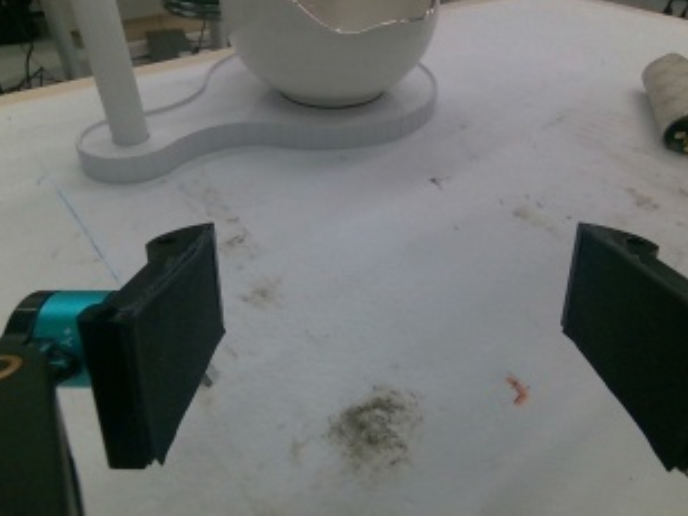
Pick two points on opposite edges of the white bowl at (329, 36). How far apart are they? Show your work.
Physical size ~ 11.7 cm
Edges: (233, 43), (427, 43)
Size in pixels = 427 - 233 = 194 px
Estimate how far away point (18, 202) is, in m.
0.25
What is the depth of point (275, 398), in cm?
16.9
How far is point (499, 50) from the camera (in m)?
0.46
